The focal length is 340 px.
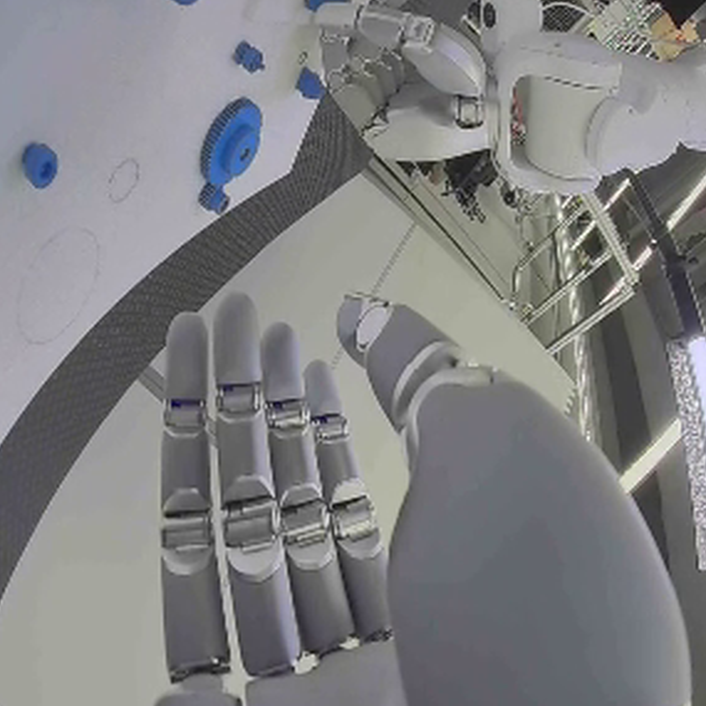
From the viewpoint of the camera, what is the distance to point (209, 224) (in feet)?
1.174

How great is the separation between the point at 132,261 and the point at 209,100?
0.117m

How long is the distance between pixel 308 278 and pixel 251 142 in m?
0.967

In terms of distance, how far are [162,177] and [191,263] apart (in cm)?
15.5

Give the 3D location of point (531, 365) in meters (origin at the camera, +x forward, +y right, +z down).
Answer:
(1.282, 0.744, 0.021)

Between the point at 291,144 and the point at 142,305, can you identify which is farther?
the point at 291,144

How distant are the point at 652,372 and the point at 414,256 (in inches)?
84.86

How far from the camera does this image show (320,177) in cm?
60.7

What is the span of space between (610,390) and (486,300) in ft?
6.196

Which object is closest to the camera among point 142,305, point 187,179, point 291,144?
point 187,179

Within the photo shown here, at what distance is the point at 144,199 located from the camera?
22.3 centimetres

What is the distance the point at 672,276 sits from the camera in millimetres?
512

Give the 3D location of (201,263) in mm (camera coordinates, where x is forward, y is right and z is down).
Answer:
(400, -186, -92)

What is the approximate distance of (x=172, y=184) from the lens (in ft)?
0.802

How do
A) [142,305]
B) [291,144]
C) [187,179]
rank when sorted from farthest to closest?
[291,144]
[142,305]
[187,179]

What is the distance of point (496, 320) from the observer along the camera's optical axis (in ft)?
4.296

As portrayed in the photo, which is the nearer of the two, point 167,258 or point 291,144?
point 167,258

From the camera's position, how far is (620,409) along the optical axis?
211.4 centimetres

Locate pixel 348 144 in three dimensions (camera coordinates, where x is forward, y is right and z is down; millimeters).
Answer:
(606, -19, -314)

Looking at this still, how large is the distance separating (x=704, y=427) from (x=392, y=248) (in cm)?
122.5

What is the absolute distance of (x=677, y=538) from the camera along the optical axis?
1.362 metres

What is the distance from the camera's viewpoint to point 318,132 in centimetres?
45.4
